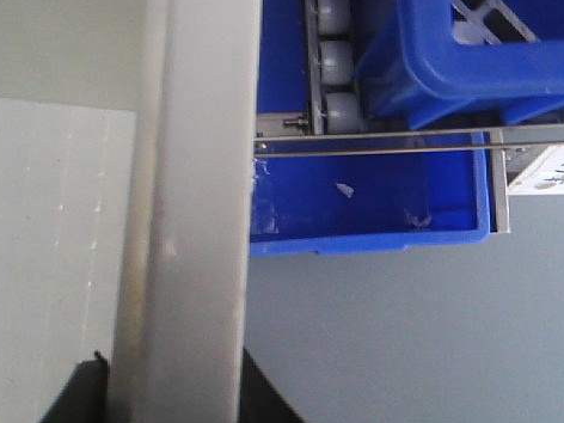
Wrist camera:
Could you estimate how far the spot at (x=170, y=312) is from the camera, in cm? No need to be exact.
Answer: 8
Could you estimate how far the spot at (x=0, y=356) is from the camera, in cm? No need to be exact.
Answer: 29
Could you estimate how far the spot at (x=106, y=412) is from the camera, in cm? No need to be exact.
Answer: 9
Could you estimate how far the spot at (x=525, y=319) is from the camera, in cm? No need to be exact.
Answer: 97
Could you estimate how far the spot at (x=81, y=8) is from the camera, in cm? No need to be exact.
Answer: 23
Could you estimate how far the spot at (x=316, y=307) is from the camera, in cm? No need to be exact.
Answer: 96
